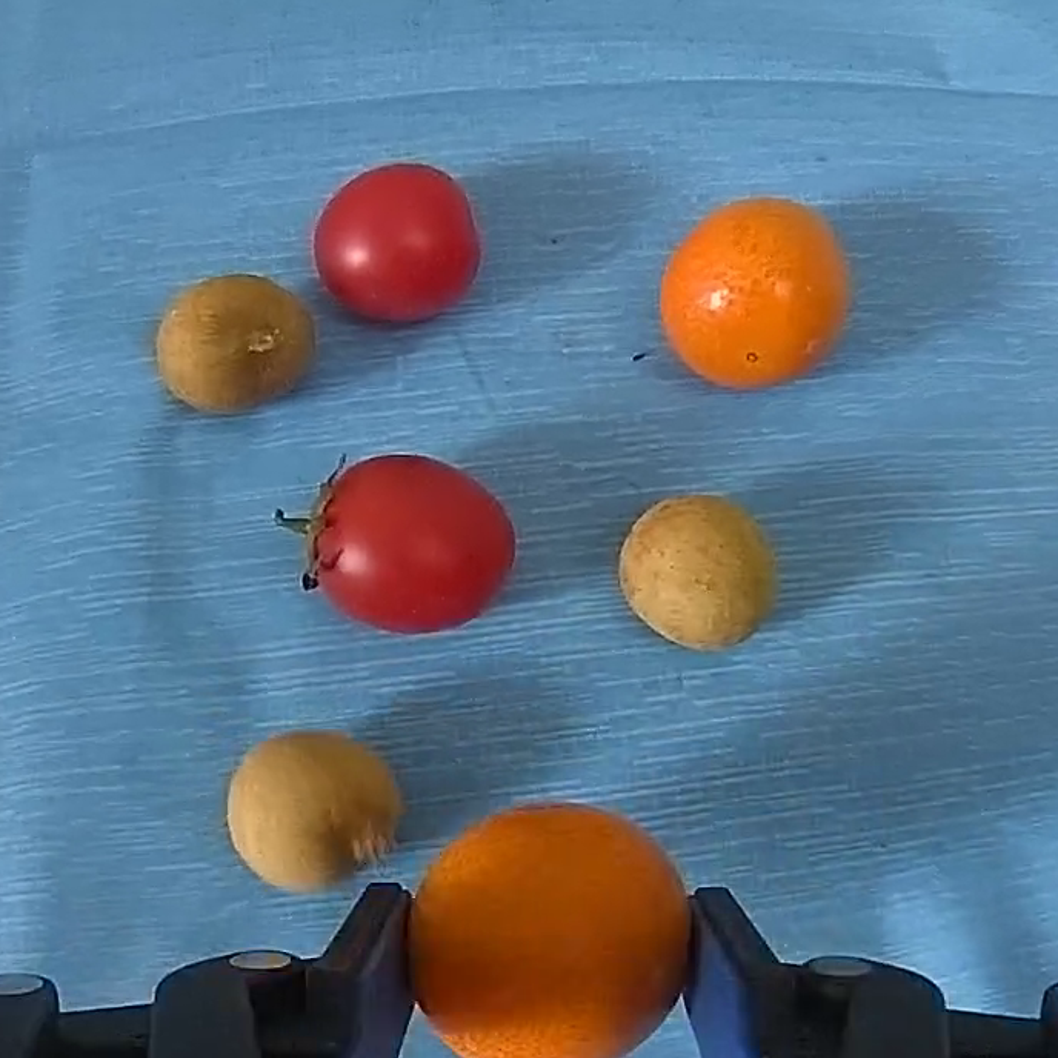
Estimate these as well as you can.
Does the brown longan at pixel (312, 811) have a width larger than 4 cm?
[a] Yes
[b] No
b
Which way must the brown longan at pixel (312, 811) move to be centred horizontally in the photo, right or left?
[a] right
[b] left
a
